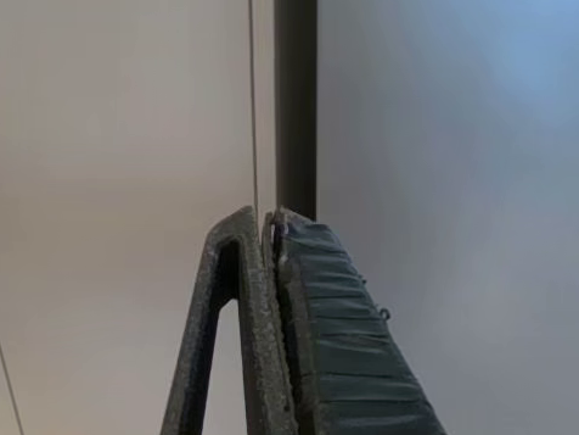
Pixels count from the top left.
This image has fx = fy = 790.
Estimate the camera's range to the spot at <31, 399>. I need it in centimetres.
86.8

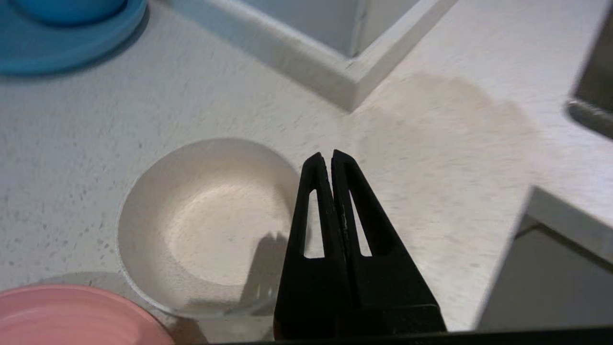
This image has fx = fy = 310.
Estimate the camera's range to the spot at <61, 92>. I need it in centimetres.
31.5

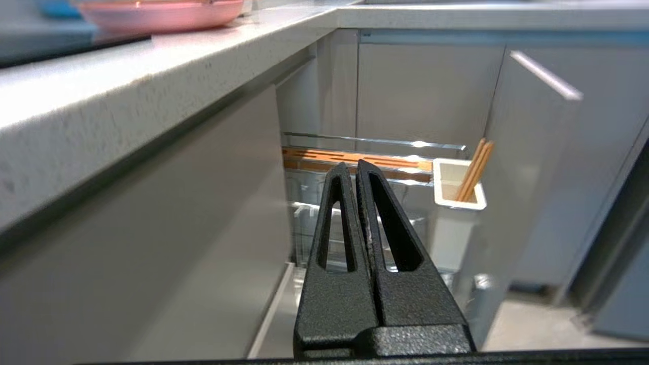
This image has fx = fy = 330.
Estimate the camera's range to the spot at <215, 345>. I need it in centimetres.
38.9

